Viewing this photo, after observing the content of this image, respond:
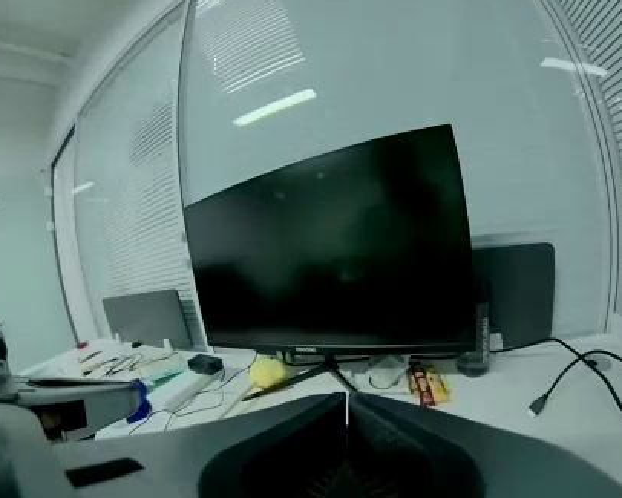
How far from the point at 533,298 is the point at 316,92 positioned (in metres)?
0.73

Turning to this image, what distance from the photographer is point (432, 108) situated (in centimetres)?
46.6

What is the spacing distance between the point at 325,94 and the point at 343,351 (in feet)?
2.04

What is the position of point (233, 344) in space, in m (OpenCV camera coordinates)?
(-0.188, 0.217, 0.511)

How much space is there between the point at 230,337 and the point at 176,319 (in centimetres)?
41.6

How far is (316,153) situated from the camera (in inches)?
22.99

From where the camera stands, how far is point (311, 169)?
0.40m

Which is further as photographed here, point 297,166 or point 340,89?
point 340,89

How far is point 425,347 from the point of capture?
0.32 meters

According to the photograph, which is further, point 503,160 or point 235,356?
point 235,356

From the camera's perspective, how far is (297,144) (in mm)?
603

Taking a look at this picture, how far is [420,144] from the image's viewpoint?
1.047 feet

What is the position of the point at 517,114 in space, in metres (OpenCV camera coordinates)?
(0.459, -0.343, 0.385)

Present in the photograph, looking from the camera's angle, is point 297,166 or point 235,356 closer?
point 297,166

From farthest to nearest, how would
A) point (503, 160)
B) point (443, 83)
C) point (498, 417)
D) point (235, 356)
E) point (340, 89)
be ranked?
1. point (235, 356)
2. point (340, 89)
3. point (443, 83)
4. point (503, 160)
5. point (498, 417)

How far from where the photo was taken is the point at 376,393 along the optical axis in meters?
0.37

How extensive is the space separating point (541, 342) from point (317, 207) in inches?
22.82

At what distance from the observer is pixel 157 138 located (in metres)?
0.85

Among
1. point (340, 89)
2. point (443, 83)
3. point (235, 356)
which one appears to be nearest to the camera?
point (443, 83)

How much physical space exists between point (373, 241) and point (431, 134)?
19.1cm

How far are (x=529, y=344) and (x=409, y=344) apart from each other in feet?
1.10

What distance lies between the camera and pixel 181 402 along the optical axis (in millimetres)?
453

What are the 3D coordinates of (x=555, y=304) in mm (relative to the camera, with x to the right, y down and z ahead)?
(579, 111, 357)
